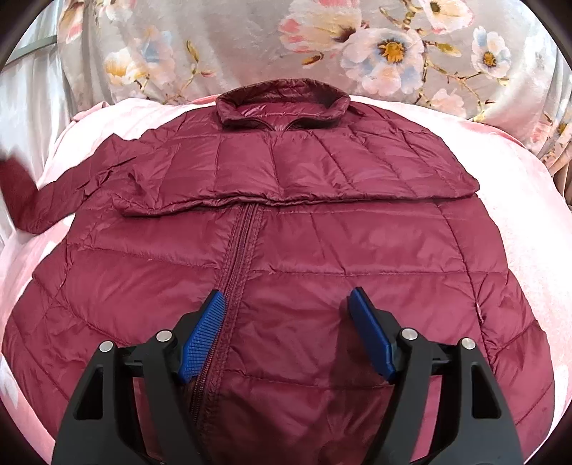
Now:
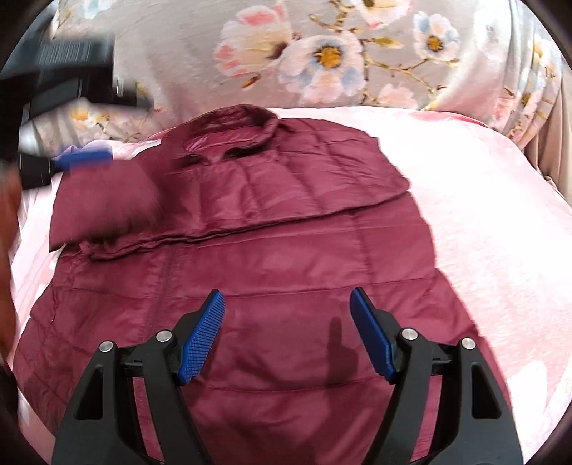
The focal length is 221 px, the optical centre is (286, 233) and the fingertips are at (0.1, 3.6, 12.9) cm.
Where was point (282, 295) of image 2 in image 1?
[395, 274]
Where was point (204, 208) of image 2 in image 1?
[280, 172]
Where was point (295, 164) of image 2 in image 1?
[375, 145]
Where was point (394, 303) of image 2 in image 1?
[488, 291]
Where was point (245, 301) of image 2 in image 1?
[352, 280]
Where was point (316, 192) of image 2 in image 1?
[403, 175]
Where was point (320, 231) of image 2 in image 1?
[417, 214]
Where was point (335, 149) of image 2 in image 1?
[410, 139]
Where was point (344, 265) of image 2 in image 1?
[444, 251]
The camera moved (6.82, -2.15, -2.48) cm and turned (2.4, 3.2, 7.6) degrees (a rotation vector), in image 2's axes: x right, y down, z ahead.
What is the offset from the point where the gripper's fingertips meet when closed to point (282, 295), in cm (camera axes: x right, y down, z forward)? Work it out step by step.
In image 1: (395, 274)
Lens distortion: too large to triangulate
Estimated depth ~ 15.3 cm
Right of the camera = (x - centre x) * depth / focal length = (282 - 286) * 15.3 / 221 = -0.3 cm
Down from the camera = (y - centre y) * depth / focal length = (295 - 233) * 15.3 / 221 = 4.3 cm
Offset = (right, down, depth) - fingertips = (-0.3, 4.3, 15.3) - (0.1, 3.6, 12.9) = (-0.4, 0.7, 2.4) cm
Between the fingers? no
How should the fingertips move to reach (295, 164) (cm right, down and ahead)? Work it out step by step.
In image 1: (375, 145)
Lens distortion: too large to triangulate
Estimated depth ~ 27.1 cm
Right of the camera ~ 1.2 cm
Down from the camera ~ -8.7 cm
Offset = (right, down, depth) - fingertips = (1.2, -8.7, 27.1) - (0.1, 3.6, 12.9) = (1.1, -12.3, 14.2) cm
Between the fingers? no
